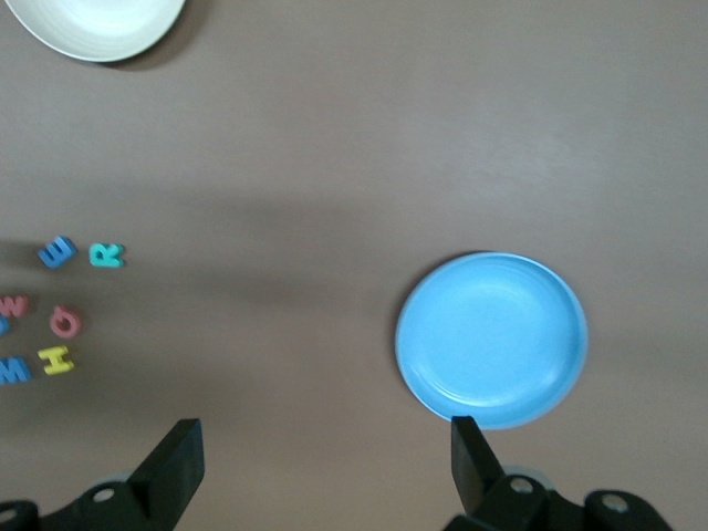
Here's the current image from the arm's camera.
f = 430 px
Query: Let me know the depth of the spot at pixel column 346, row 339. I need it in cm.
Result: I'd say 48.8 centimetres.
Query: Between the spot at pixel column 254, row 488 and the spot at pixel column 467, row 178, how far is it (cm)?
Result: Looks like 45.3 centimetres.
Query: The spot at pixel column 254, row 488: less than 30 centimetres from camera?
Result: No.
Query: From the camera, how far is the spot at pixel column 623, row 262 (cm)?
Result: Depth: 45.1 centimetres.
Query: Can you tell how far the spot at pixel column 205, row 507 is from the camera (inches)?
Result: The camera is 21.5 inches from the spot at pixel column 205, row 507.
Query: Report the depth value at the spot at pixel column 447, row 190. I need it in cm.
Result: Approximately 44.9 centimetres.
